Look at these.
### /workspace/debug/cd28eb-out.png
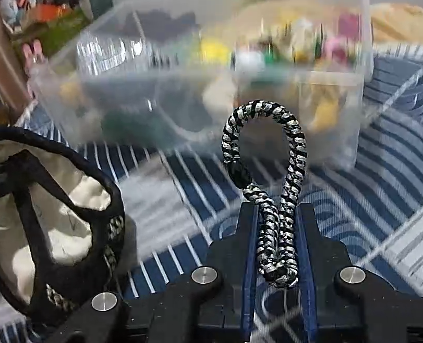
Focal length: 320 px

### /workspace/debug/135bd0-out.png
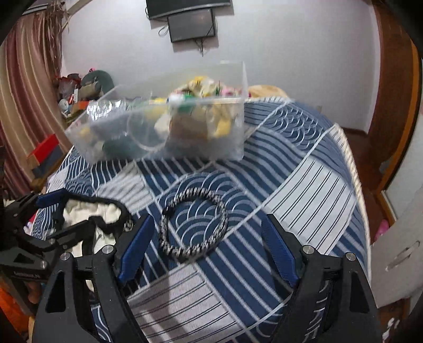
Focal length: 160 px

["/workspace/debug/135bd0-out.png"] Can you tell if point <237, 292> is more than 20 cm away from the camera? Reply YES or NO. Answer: NO
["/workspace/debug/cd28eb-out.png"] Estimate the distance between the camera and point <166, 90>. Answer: The camera sees point <166, 90> at a depth of 19.0 cm.
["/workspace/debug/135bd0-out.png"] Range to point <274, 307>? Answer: The camera sees point <274, 307> at a depth of 8.1 cm.
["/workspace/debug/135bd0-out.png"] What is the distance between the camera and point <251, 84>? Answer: From the lens, point <251, 84> is about 133.8 cm away.
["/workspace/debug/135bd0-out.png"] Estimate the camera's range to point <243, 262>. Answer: The image puts point <243, 262> at a depth of 11.0 cm.
